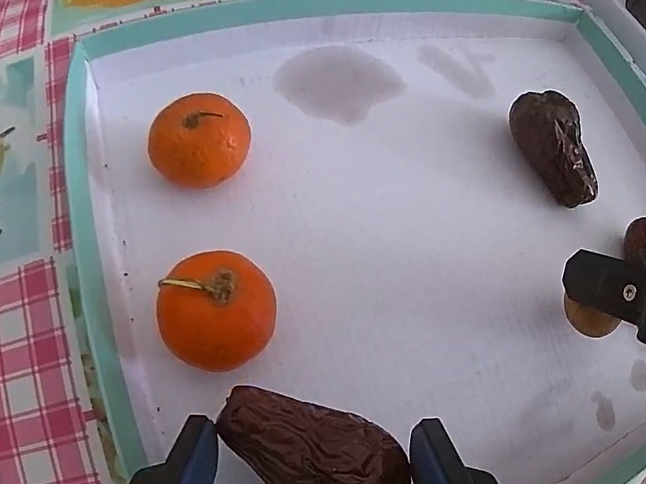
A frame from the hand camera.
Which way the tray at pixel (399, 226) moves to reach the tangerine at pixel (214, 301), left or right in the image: left.
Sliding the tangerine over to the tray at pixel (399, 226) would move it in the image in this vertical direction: up.
